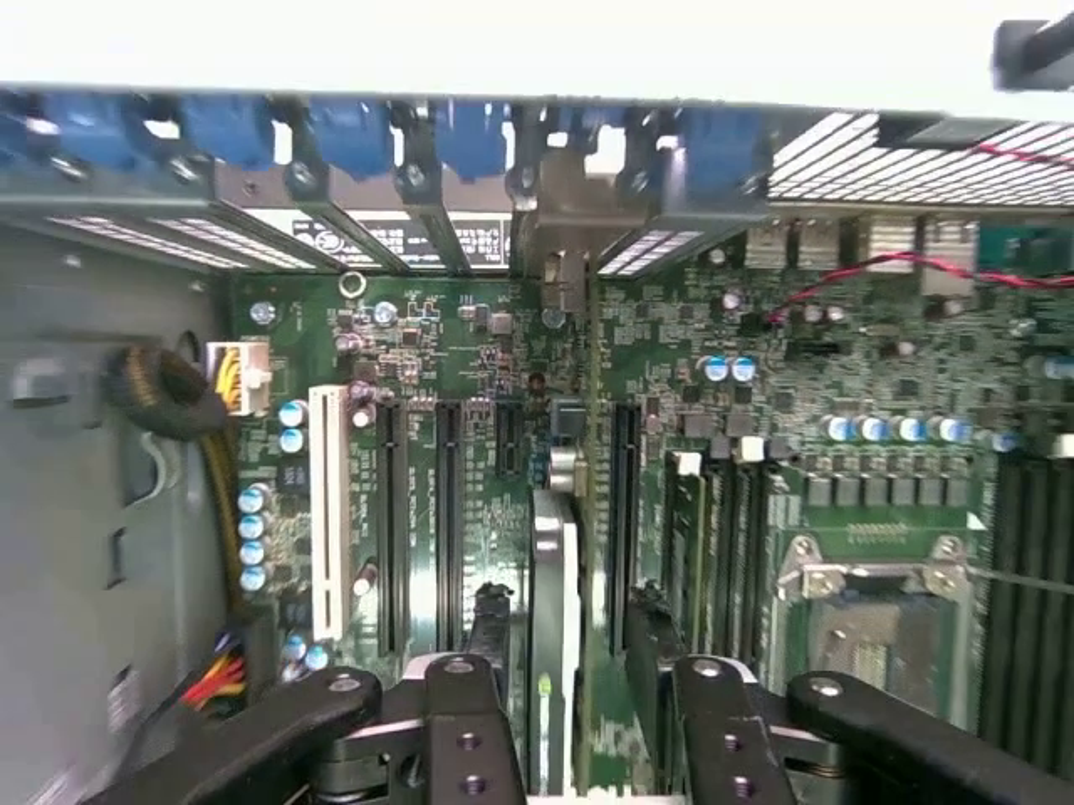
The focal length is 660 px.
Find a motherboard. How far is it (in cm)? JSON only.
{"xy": [789, 445], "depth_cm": 22.9}
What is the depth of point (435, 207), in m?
0.12
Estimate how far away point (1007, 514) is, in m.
0.24
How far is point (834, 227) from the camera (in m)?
0.21
